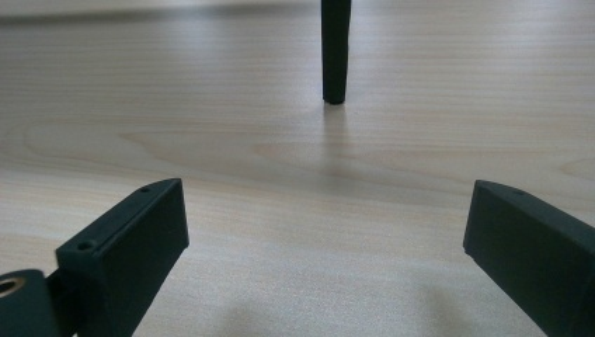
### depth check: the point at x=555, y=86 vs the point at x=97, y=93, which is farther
the point at x=97, y=93

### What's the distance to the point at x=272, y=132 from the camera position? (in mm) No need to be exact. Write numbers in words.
two hundred eighteen millimetres

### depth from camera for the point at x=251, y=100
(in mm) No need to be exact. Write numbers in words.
two hundred forty-four millimetres

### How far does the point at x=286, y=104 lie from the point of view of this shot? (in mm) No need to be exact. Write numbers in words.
two hundred thirty-seven millimetres

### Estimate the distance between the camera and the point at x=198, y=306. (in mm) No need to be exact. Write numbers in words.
one hundred forty-two millimetres

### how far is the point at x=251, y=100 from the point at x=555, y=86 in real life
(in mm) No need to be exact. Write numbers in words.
two hundred thirty millimetres

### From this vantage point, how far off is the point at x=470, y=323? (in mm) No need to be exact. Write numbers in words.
one hundred twenty-nine millimetres

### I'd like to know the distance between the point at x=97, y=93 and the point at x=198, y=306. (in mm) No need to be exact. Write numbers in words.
two hundred twenty-nine millimetres

